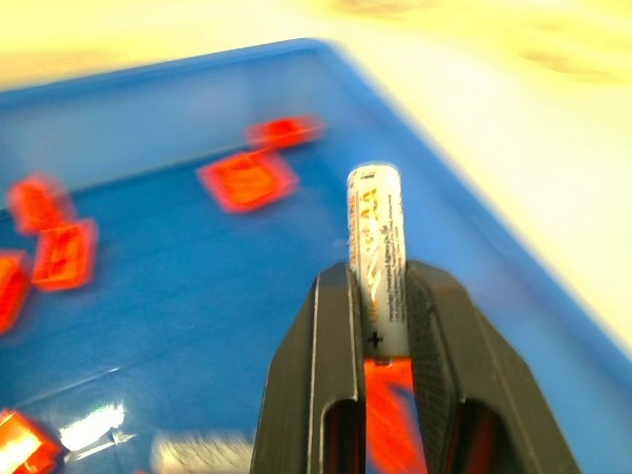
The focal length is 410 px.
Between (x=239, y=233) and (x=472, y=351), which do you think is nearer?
(x=472, y=351)

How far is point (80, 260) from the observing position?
201mm

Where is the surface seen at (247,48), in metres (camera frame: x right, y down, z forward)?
(-0.039, -0.107, 0.229)

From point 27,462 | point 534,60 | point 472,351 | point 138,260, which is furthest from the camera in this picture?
point 534,60

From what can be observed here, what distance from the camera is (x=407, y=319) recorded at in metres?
0.086

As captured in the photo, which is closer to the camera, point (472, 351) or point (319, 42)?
point (472, 351)

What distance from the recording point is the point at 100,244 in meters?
0.207

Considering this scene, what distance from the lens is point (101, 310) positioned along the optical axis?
18.9 centimetres

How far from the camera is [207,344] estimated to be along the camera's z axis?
184 millimetres

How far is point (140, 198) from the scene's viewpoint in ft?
0.744

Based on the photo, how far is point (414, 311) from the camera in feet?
0.264

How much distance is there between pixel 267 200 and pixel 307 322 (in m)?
0.163

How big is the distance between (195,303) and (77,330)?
2.08 inches

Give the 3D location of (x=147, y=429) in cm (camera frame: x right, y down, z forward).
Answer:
(-6.7, 7.7, 16.0)

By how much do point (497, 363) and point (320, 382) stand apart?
28 mm

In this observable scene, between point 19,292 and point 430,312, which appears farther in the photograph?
point 19,292

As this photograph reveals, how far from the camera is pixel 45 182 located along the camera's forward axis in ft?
0.712

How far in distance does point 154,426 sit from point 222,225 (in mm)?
102

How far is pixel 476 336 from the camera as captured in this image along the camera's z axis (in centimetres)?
6.6

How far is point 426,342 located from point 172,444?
131 mm

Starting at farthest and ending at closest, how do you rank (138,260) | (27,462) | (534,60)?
(534,60)
(138,260)
(27,462)

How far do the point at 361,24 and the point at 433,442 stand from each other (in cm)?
37.8

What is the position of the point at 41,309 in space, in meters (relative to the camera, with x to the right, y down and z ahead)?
(-0.128, 0.034, 0.187)
